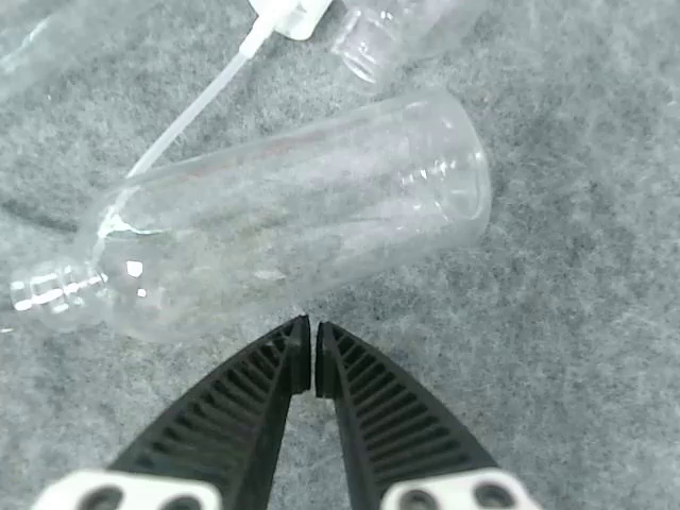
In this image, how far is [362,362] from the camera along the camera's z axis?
0.113m

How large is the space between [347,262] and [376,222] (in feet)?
0.049

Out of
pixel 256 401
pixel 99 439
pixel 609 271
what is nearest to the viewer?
pixel 256 401

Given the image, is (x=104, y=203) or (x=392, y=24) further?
(x=392, y=24)

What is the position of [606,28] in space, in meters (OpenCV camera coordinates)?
(0.087, -0.077, 0.163)

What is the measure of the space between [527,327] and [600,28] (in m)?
0.106

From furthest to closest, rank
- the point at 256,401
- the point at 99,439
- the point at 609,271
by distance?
1. the point at 609,271
2. the point at 99,439
3. the point at 256,401

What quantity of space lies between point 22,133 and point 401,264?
0.116 metres

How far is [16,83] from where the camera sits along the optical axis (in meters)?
0.141

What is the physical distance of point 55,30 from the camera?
14.6 centimetres

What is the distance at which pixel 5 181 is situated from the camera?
0.136 meters

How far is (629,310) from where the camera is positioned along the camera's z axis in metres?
0.145

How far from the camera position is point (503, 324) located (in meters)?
0.141

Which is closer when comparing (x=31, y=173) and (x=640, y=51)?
(x=31, y=173)

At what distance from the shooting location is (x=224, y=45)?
0.490 ft

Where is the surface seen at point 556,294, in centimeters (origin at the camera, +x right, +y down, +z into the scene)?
(6.2, 1.2, 14.4)

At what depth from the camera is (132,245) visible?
132 mm

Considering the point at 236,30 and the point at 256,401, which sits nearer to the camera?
the point at 256,401

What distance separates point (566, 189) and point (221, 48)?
0.116m

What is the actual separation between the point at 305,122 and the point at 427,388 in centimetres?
8.7

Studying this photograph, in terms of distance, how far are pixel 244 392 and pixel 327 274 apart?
0.048 meters

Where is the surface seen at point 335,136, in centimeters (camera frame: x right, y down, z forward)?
(-0.5, -3.6, 14.7)

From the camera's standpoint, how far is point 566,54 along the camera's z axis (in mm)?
160
